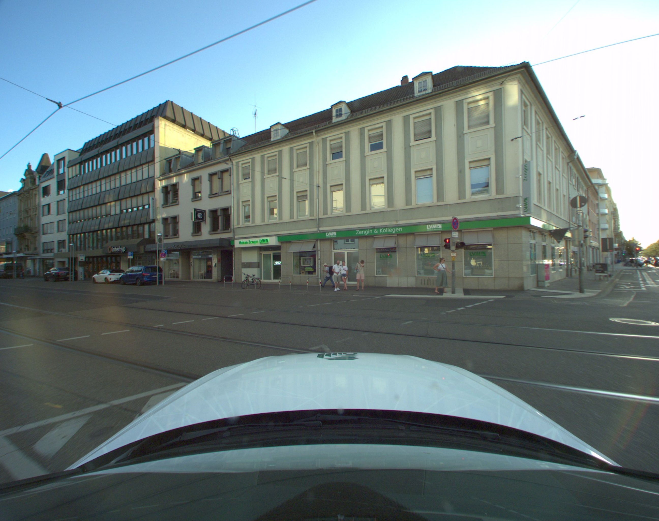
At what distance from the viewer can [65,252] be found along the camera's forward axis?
36912 millimetres

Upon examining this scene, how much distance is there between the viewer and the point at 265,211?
66.4 feet

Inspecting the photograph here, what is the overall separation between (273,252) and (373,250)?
10209 mm

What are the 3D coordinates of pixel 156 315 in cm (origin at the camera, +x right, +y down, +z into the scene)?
(-585, 183, 811)

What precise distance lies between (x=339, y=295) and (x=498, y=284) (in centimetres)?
842

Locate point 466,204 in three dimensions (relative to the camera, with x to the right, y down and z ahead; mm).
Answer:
(7357, -2979, 13718)

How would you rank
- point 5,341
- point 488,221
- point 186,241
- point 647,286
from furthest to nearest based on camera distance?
1. point 186,241
2. point 647,286
3. point 488,221
4. point 5,341

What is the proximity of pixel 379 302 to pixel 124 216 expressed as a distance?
34845mm

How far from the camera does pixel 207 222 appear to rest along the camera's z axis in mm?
23426

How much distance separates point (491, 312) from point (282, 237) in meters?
14.7

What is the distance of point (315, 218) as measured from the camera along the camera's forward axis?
59.3 ft

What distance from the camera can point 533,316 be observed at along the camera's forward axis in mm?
6917

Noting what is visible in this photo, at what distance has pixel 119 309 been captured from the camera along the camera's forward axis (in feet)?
30.9

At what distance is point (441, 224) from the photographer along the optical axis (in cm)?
1385

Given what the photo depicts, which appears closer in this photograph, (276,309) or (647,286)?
(276,309)

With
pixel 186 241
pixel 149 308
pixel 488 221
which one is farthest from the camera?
pixel 186 241

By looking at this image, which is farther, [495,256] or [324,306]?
[495,256]

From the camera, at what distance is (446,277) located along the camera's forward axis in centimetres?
1254

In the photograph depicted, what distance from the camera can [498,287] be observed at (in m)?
13.0

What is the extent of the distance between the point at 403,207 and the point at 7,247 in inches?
3034

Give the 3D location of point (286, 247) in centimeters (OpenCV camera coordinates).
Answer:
(-369, -85, 1921)

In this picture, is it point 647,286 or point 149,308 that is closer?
point 149,308

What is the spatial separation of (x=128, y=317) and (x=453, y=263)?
13.3 metres
